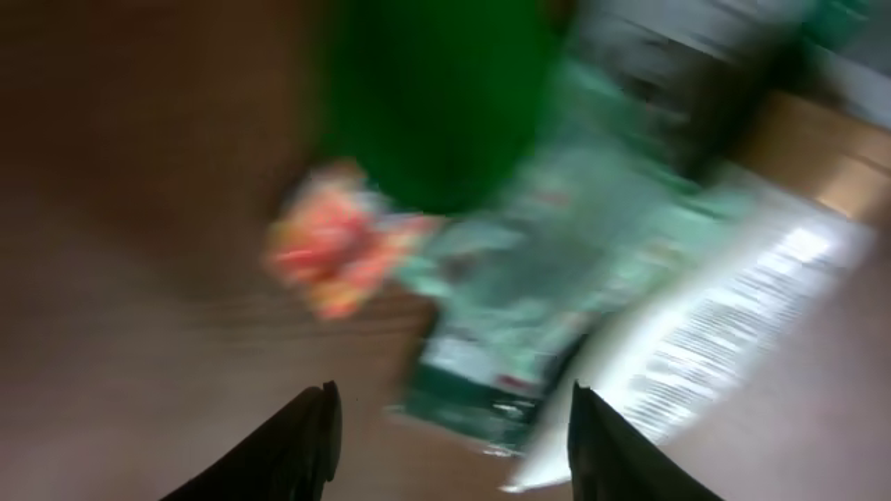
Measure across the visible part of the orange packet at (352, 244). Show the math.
True size ~ 6.0 cm
Edges: (298, 192), (386, 276)
Size in pixels = sqrt((386 - 298)**2 + (276 - 192)**2) = 122 px
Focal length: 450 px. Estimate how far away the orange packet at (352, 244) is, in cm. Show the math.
Depth = focal length * true size / size in pixels = 450 * 6.0 / 122 = 22.1 cm
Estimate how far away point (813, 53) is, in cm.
15.7
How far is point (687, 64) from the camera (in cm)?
16.4
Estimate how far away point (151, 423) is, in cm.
31.8
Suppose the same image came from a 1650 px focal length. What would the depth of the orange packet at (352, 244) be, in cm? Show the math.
Depth = focal length * true size / size in pixels = 1650 * 6.0 / 122 = 81.1 cm
